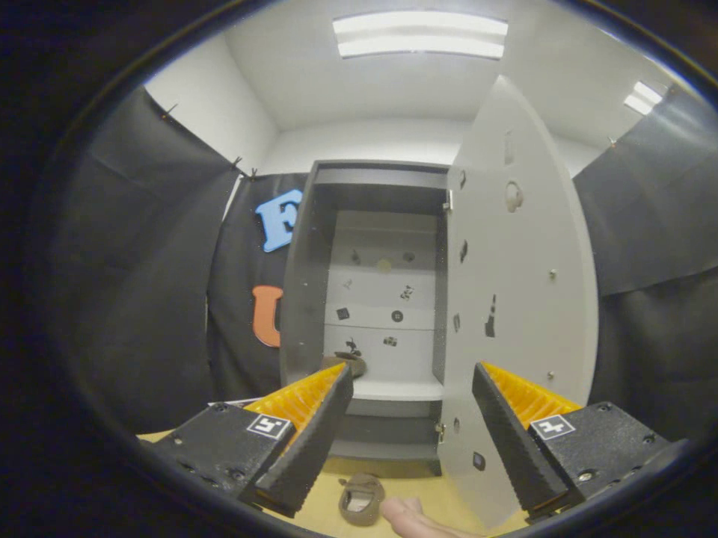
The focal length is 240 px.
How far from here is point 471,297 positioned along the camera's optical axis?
0.353 meters

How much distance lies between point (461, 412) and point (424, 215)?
71.5 cm

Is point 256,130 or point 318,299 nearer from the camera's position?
point 318,299

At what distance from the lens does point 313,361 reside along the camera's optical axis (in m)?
0.629

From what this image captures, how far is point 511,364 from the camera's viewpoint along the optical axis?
0.650 ft

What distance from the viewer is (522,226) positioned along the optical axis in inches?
8.21

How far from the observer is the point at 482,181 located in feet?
1.057

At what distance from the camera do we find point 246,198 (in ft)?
3.987

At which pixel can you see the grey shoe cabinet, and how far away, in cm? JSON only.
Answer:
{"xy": [307, 269], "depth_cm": 60.9}

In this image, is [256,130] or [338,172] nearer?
[338,172]

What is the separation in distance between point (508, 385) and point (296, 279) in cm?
50.0

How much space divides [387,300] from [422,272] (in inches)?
6.08

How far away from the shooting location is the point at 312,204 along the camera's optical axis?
0.594 m

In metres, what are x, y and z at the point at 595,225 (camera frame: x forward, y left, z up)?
(0.636, -0.994, 0.231)

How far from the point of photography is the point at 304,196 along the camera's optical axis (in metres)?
0.565

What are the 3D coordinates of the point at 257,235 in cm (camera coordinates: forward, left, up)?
(113.6, 52.2, 18.9)

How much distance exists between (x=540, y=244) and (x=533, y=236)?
17 mm

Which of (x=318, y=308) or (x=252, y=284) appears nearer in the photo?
(x=318, y=308)
